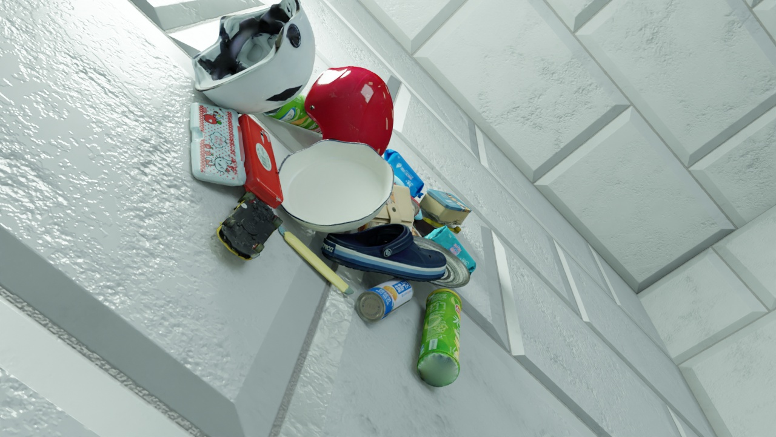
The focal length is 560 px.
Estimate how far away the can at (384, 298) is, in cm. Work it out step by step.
Edge pixels: (358, 315), (408, 282)
Real size across the view ≈ 10.4 cm
Apparent size = √((408 - 358)² + (315 - 282)²) = 60 px
Distance from the camera = focal length × real size / apparent size = 560 × 10.4 / 60 = 97.1 cm
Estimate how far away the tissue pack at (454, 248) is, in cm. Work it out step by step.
Edge pixels: (430, 232), (476, 267)
Real size across the view ≈ 13.3 cm
Apparent size = √((476 - 430)² + (267 - 232)²) = 58 px
Distance from the camera = focal length × real size / apparent size = 560 × 13.3 / 58 = 128.4 cm
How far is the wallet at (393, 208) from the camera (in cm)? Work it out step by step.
Edge pixels: (366, 224), (412, 224)
Real size across the view ≈ 8.6 cm
Apparent size = 412 - 366 = 46 px
Distance from the camera = focal length × real size / apparent size = 560 × 8.6 / 46 = 104.7 cm
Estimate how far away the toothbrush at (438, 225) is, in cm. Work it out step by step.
Edge pixels: (422, 219), (461, 230)
Real size across the view ≈ 10.7 cm
Apparent size = √((461 - 422)² + (230 - 219)²) = 41 px
Distance from the camera = focal length × real size / apparent size = 560 × 10.7 / 41 = 146.1 cm
